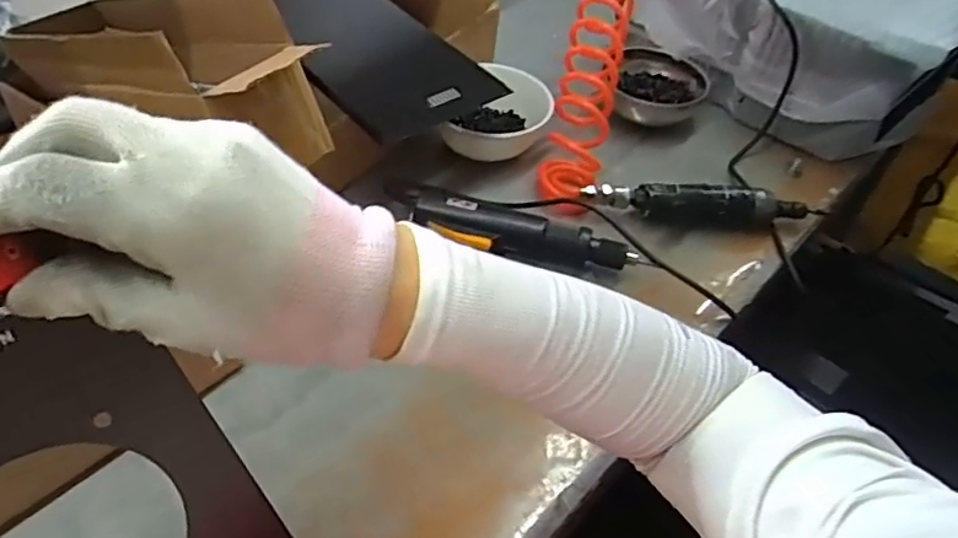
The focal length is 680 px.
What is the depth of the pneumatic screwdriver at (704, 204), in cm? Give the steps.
Edges: (599, 204), (822, 210)
Actual size across the view ~ 23.5 cm
Size in the image = sqrt((822 - 599)**2 + (210 - 204)**2) = 223 px
Depth = focal length * actual size / size in the image = 680 * 23.5 / 223 = 71.7 cm
